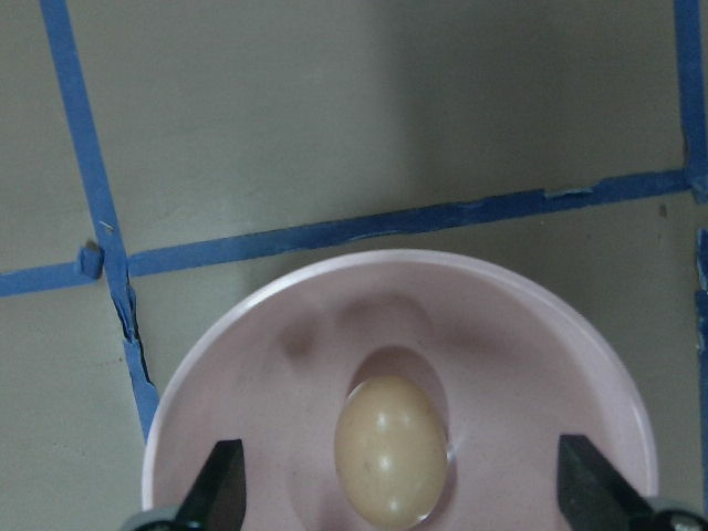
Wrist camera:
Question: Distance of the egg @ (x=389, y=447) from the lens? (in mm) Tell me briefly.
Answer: The z-distance from the camera to the egg @ (x=389, y=447) is 181 millimeters.

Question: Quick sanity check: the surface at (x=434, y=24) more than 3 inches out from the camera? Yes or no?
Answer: Yes

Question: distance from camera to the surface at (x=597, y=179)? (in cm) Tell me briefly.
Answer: In this image, the depth of the surface at (x=597, y=179) is roughly 20.4 centimeters.

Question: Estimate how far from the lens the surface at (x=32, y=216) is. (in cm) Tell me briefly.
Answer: The surface at (x=32, y=216) sits 20.3 centimeters from the camera.

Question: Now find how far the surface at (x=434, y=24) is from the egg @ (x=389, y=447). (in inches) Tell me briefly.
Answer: The Euclidean distance from the egg @ (x=389, y=447) to the surface at (x=434, y=24) measures 6.2 inches.

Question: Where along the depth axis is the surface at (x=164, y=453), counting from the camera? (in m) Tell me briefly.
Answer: Measured from the camera, the surface at (x=164, y=453) is 0.150 meters away.

